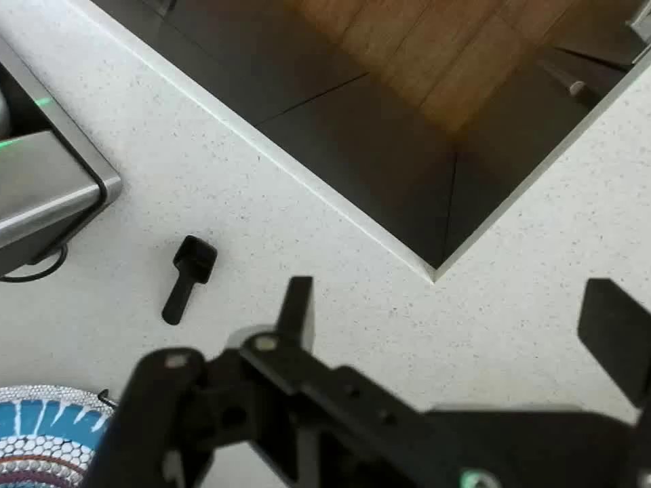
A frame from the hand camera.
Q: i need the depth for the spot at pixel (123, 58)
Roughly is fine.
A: 45 centimetres, roughly.
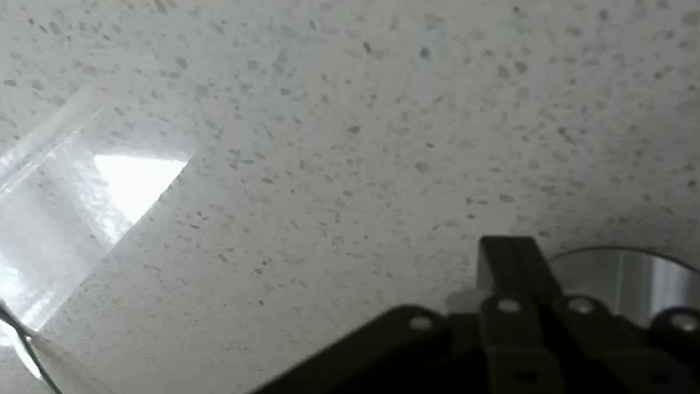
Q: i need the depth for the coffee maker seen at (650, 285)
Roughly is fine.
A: 17 centimetres, roughly.
